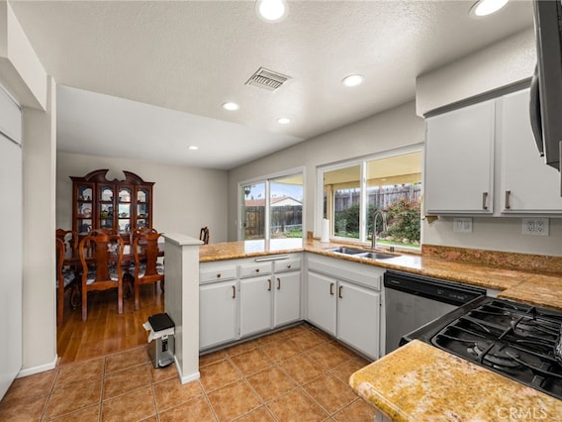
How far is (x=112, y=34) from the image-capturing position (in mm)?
1538

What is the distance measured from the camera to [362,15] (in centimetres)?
144

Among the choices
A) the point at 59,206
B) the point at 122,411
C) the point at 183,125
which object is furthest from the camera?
the point at 59,206

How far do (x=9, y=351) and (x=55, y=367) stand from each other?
44 centimetres

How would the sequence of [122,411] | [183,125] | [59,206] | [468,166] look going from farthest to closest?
[59,206] > [183,125] > [468,166] > [122,411]

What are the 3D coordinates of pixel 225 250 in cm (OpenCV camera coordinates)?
(-56, 39, 251)

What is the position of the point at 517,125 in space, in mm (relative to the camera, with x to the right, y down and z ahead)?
(1479, -536, 1655)

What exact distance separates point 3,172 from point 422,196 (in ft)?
10.3

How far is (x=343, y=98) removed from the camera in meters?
2.44

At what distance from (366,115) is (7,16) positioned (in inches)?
112

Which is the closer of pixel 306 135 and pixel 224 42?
pixel 224 42

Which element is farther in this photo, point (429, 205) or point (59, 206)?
point (59, 206)

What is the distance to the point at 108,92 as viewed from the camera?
2261mm

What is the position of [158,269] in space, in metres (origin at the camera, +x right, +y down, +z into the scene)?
(-1.83, 0.88, 3.71)

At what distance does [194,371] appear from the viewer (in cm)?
191

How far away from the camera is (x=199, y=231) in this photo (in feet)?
20.0

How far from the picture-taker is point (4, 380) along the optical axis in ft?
5.19

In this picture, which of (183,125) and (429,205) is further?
(183,125)

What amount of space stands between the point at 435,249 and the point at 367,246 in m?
0.76

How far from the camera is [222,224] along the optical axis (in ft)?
21.1

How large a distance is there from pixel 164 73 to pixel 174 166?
13.2 ft

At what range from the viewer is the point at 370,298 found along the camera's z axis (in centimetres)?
210

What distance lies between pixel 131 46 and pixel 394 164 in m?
2.58
